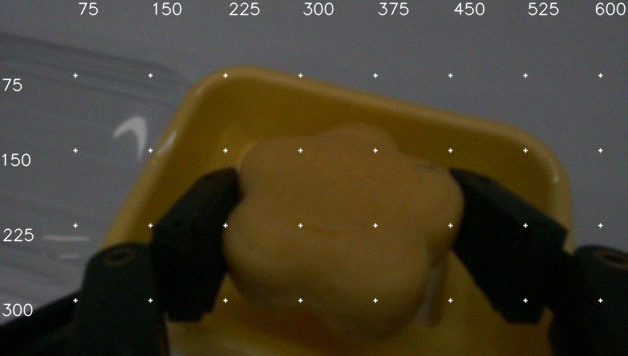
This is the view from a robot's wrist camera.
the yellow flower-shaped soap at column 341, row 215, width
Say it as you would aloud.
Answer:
Two inches
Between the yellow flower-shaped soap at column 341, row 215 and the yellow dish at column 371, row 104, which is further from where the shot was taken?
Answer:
The yellow dish
